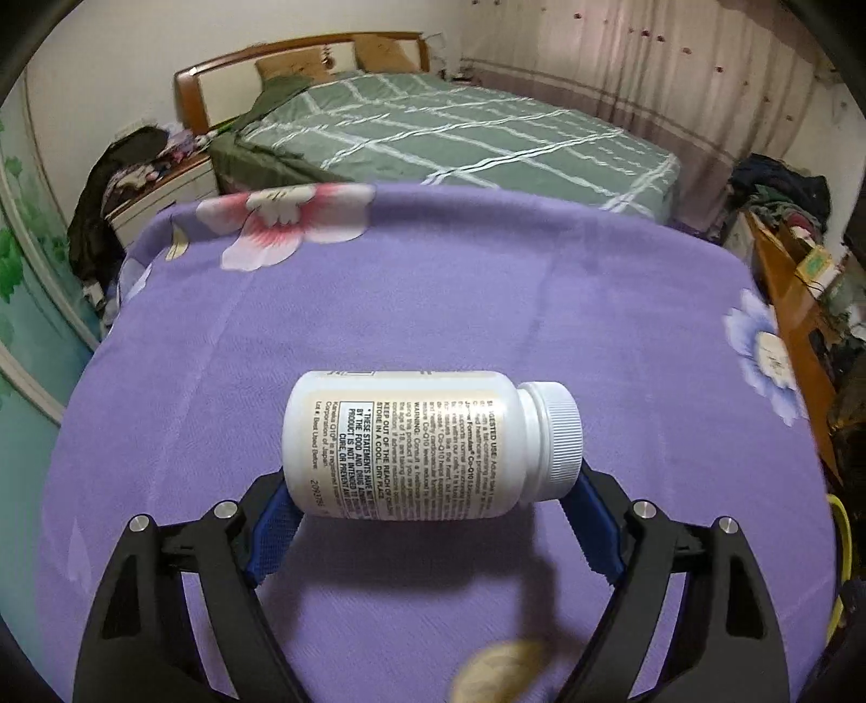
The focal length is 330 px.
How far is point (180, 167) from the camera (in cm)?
106.6
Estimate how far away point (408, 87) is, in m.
1.54
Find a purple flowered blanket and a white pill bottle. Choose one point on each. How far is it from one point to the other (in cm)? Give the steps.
Purple flowered blanket: at (379, 303), depth ≈ 18.6 cm
White pill bottle: at (427, 443), depth ≈ 7.9 cm
Gap in the image plane ≈ 5.8 cm
Depth gap = 18.6 − 7.9 = 10.7 cm
Straight-line distance = √(gap in the image plane² + depth gap²) = √(5.8² + 10.7²) = 12.2 cm
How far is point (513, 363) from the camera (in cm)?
16.4
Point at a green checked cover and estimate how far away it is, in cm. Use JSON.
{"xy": [454, 135], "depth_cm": 91.3}
